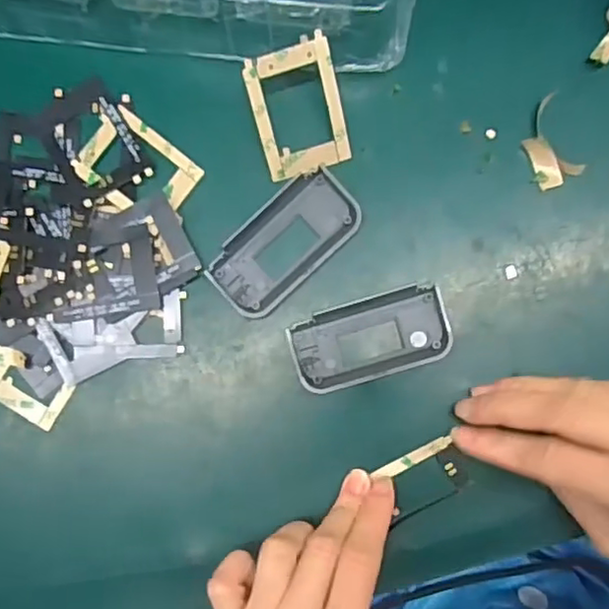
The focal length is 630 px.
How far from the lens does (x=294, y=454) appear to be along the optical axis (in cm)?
30.9

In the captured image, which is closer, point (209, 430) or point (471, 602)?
point (209, 430)

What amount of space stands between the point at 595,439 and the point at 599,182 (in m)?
0.129

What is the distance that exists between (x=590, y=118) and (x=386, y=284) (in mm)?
123

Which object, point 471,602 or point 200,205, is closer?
point 200,205

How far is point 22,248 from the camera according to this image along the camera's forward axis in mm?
312

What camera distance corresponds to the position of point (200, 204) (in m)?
0.320

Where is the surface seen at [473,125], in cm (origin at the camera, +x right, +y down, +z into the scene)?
(8.1, -8.2, 32.2)

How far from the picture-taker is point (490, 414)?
11.33 inches

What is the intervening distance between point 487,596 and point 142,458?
0.247 metres

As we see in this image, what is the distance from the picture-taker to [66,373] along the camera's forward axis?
12.29 inches

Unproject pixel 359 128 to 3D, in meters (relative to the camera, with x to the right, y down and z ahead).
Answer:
(0.027, -0.081, 0.324)

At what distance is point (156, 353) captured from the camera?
31.3 cm

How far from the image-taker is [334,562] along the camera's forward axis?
26.3 cm

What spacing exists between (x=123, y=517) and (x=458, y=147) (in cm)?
24.7

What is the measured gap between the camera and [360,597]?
25.1 centimetres

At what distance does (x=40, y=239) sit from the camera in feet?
1.024

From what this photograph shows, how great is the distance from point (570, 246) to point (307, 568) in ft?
0.651

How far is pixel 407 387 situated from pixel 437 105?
0.136 m

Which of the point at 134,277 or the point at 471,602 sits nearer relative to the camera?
the point at 134,277

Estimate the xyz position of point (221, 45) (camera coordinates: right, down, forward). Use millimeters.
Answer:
(-39, -116, 321)
